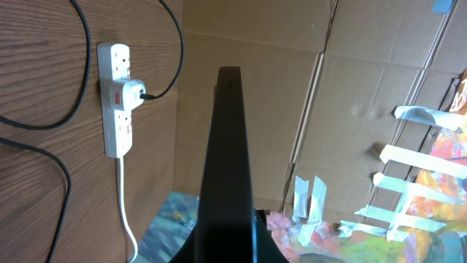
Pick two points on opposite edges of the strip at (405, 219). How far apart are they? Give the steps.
Real span ≈ 30.8 cm
Endpoints: (360, 209), (440, 228)
Span in pixels = √((440 − 360)² + (228 − 209)²) = 82 px
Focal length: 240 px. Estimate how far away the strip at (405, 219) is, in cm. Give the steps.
Depth = focal length × real span / span in pixels = 240 × 30.8 / 82 = 90.1 cm
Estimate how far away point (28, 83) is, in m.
0.270
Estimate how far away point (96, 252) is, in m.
0.469
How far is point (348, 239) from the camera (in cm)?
94.8
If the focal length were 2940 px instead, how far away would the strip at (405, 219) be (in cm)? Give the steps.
Depth = focal length × real span / span in pixels = 2940 × 30.8 / 82 = 1104.3 cm
